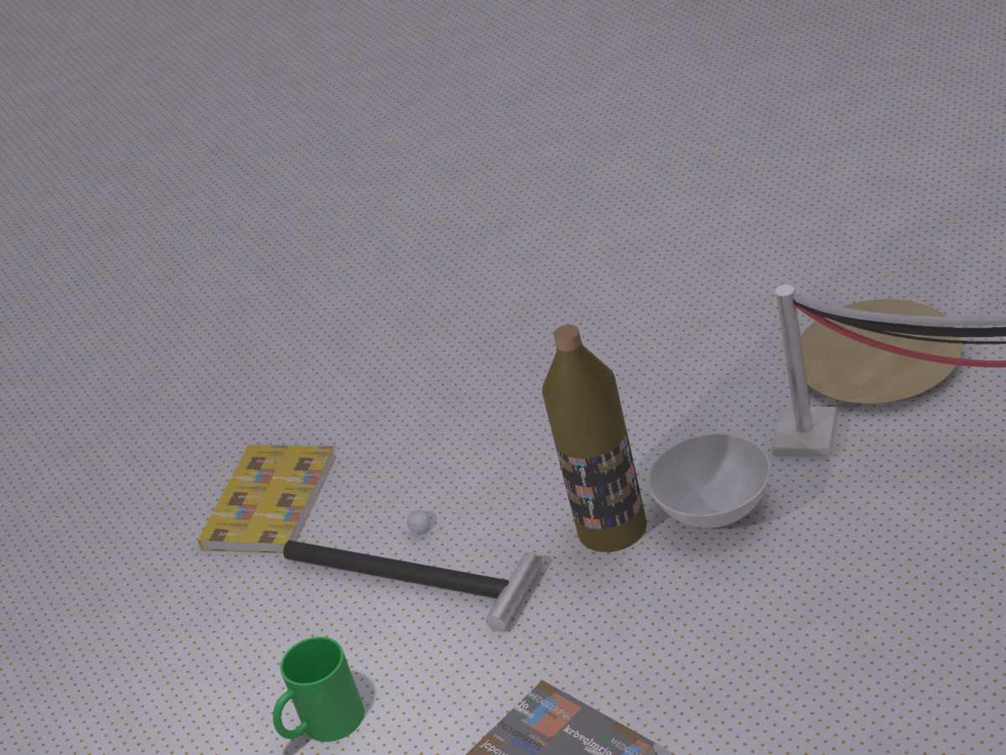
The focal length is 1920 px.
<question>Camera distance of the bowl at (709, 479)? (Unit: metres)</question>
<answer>2.42</answer>
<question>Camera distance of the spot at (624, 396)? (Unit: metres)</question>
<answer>2.59</answer>
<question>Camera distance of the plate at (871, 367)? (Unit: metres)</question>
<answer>2.53</answer>
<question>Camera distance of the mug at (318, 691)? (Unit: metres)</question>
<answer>2.16</answer>
